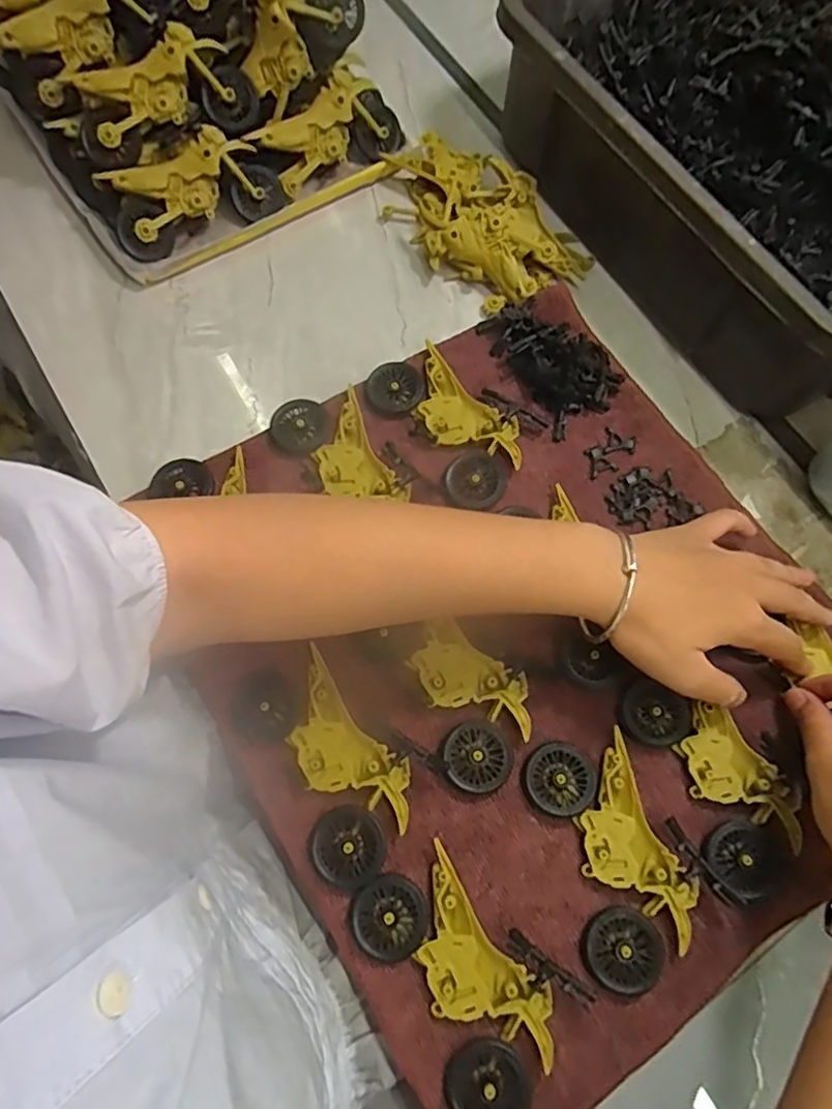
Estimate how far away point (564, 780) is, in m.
0.338
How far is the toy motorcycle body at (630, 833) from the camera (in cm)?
33.0
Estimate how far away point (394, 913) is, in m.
0.311
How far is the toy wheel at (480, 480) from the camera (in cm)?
39.5
